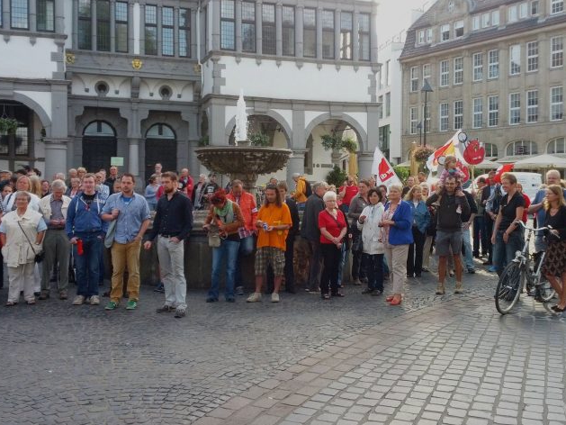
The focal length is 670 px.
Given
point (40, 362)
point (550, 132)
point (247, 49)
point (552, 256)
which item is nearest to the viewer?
point (40, 362)

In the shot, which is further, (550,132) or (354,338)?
(550,132)

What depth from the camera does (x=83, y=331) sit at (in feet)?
26.8

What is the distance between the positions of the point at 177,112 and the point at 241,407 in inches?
1017

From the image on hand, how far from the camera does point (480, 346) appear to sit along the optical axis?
7.45 meters

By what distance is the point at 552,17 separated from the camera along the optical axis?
154ft

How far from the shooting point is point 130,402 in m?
5.63

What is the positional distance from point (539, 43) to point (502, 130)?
6.76 meters

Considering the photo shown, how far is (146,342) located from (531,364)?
13.5ft

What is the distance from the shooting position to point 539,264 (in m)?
9.48

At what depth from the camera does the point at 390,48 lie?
62011mm

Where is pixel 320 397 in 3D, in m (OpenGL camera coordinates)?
(0.32, -1.58, -5.75)

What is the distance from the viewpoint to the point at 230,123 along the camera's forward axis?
1102 inches

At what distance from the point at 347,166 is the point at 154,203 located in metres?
23.1

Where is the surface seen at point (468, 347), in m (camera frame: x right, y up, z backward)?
(2.05, -1.49, -7.41)

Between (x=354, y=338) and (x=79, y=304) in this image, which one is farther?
(x=79, y=304)

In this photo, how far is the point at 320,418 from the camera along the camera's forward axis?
5.27 m

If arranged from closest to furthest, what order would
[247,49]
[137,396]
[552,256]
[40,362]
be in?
1. [137,396]
2. [40,362]
3. [552,256]
4. [247,49]

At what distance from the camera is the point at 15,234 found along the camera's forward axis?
984cm

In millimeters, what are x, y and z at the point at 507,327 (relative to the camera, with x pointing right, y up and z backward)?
(2823, -1446, -8407)

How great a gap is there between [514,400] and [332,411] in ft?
5.16

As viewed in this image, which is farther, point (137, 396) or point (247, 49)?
point (247, 49)

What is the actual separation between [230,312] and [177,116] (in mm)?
22417
